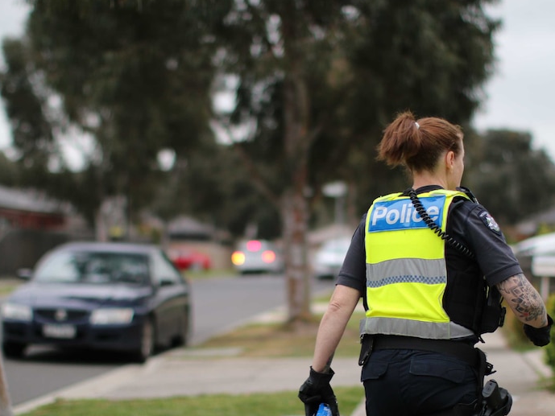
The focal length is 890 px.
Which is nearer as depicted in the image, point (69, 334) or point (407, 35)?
point (69, 334)

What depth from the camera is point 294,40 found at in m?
13.6

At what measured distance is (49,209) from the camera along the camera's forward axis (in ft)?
160

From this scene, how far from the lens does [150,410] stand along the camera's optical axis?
770 cm

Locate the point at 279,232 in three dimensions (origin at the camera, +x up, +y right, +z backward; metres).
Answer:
(-2.24, 0.22, -79.44)

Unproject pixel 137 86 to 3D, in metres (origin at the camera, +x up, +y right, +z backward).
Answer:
(2.01, -2.32, -14.76)

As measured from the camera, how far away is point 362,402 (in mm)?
7566

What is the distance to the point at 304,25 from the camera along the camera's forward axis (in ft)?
44.9

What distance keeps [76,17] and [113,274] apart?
4218 mm

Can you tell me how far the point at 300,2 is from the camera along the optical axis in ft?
45.4

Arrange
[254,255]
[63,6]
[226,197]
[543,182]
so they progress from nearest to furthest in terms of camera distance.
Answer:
[63,6]
[254,255]
[226,197]
[543,182]

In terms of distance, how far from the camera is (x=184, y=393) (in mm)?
8901

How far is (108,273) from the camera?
40.4 ft

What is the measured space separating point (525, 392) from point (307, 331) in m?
7.47

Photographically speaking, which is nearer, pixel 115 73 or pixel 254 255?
pixel 115 73

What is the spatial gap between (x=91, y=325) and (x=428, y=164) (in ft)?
28.1

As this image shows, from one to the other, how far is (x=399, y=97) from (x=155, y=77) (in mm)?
4043

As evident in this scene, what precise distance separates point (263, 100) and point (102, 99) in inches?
128

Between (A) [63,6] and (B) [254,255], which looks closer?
(A) [63,6]

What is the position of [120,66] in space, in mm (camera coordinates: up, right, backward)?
(2200, -2436, -13854)

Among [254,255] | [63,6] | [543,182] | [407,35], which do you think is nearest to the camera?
[63,6]

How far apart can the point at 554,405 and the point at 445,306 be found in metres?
4.18

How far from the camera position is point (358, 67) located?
14531 millimetres
